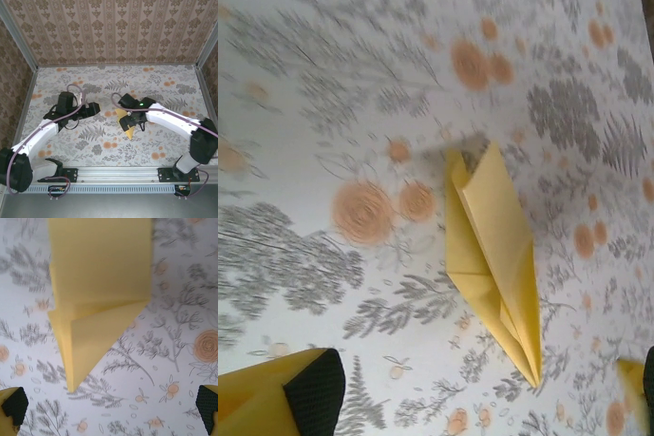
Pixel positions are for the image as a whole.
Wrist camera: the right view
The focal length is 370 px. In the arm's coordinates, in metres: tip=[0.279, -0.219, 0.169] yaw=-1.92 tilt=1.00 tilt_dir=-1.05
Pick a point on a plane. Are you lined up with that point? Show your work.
Plane: pixel (493, 251)
Going straight down, the gripper lands at: (296, 343)
Error right in the image ≈ 0.123 m
Error up in the image ≈ 0.061 m
Image right, in the arm's axes = (cos(yaw), sin(yaw)) = (cos(-1.92), sin(-1.92)) = (-0.342, -0.940)
Image up, in the arm's axes = (-sin(yaw), cos(yaw)) = (0.940, -0.342)
Move = error right × image right + error up × image up = 0.123 × (-0.342, -0.940) + 0.061 × (0.940, -0.342) = (0.015, -0.136) m
Goal = tip + move = (0.279, -0.219) + (0.015, -0.136) = (0.294, -0.355) m
Length of the move = √(0.015² + (-0.136)²) = 0.137 m
Lined up (within 0.02 m)? 0.137 ≥ 0.02, so no
